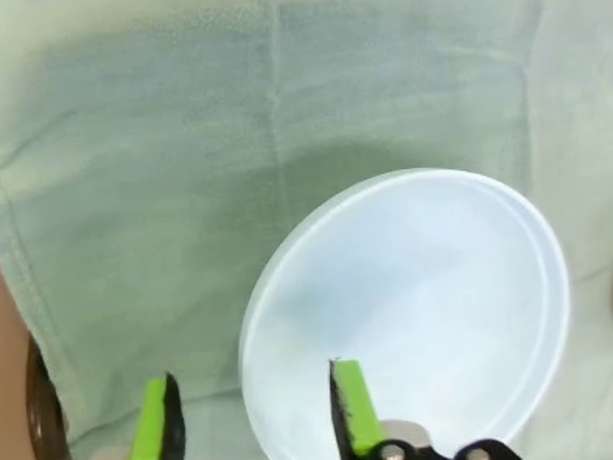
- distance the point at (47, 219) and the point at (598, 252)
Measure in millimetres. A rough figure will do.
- roughly 268 mm
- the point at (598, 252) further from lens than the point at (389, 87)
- yes
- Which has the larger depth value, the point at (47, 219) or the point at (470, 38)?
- the point at (470, 38)
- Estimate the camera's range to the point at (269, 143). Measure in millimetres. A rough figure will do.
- roughly 199 mm
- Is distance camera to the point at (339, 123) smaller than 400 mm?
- yes
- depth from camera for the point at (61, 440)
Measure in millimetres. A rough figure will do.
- roughly 196 mm
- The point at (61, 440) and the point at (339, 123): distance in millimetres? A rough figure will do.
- roughly 163 mm
